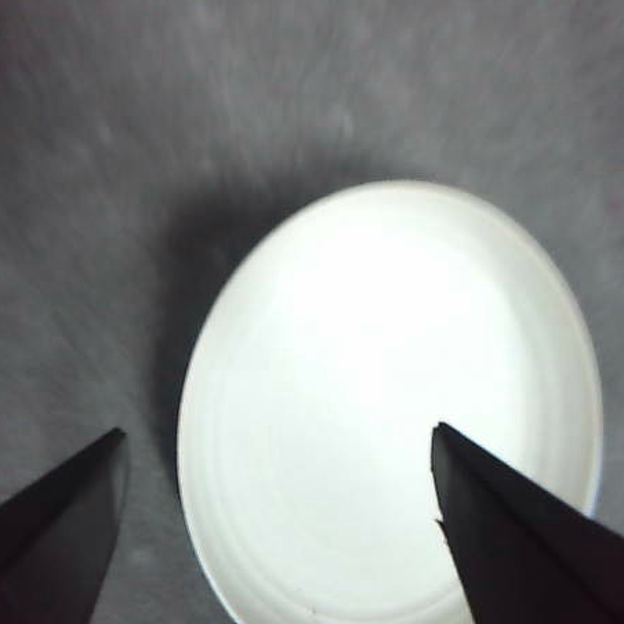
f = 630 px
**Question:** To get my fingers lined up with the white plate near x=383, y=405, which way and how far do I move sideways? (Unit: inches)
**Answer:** 1.8 inches right.

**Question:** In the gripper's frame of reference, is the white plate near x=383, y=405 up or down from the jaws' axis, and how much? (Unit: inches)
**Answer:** 3.0 inches down.

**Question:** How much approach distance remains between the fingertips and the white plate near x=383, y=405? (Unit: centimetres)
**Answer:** Approx. 14.5 centimetres.

